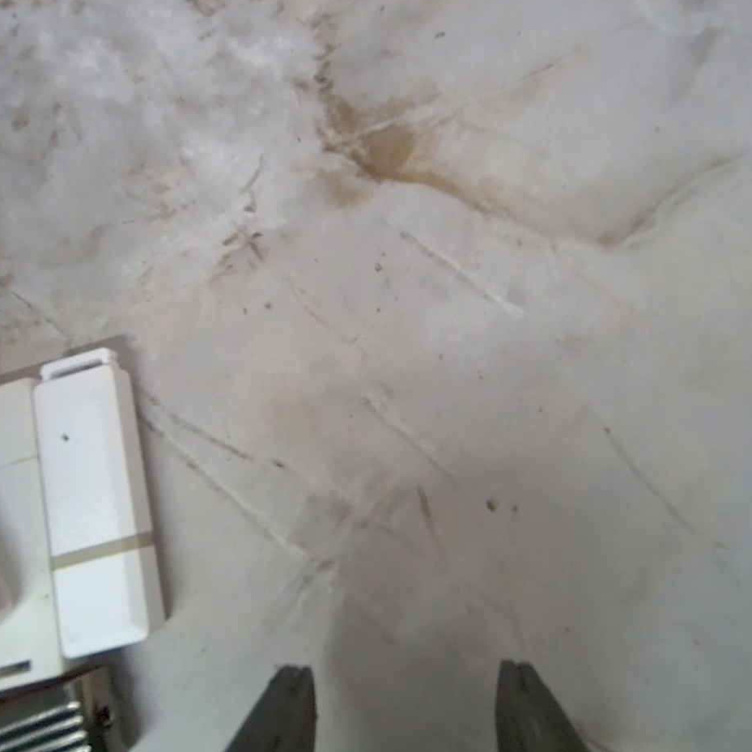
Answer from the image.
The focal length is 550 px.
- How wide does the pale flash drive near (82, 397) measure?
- 2 cm.
